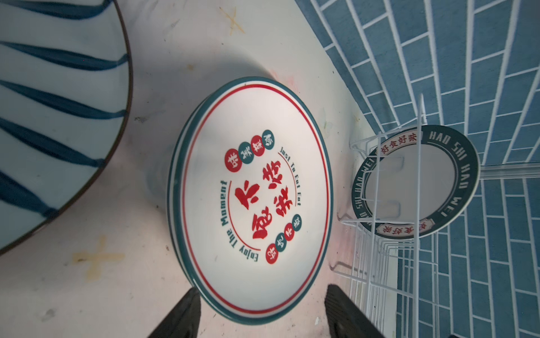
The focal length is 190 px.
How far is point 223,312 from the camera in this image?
13.1 centimetres

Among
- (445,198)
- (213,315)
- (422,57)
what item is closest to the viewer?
(213,315)

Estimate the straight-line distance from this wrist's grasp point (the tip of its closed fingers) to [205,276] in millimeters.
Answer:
49

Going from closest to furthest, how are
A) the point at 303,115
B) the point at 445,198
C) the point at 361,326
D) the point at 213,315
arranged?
1. the point at 361,326
2. the point at 213,315
3. the point at 303,115
4. the point at 445,198

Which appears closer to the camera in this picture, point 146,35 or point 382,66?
point 146,35

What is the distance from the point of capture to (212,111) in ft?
0.451

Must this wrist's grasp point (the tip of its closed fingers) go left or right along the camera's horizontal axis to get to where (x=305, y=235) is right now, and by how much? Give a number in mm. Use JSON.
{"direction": "right", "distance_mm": 53}

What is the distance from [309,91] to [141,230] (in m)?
0.274

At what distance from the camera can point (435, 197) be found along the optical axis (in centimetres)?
26.9

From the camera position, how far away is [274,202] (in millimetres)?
201

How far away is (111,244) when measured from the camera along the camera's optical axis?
0.118m

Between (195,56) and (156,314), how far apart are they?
0.190 meters

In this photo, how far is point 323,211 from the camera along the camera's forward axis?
0.810ft

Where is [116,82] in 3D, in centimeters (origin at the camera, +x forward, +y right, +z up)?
(11.1, -8.6, 5.6)

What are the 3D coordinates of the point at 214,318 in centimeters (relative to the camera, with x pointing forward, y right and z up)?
(16.9, -4.3, -11.1)

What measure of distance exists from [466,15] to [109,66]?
438mm

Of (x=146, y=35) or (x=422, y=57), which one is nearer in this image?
(x=146, y=35)

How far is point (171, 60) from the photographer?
5.78 inches

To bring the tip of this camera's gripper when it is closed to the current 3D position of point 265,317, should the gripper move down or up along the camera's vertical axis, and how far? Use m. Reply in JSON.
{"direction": "down", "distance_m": 0.054}

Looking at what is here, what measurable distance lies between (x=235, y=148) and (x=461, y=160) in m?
0.303

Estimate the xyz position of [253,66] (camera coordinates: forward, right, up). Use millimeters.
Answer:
(209, -10, 122)

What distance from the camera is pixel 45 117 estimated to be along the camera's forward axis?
3.78 inches

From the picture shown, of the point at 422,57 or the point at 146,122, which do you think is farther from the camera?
the point at 422,57

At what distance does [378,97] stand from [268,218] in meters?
0.420

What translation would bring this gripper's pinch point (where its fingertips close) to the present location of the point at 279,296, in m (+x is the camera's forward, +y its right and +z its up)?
(0.089, 0.017, -0.049)

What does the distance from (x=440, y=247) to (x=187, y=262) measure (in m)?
0.844

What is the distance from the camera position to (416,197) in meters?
0.254
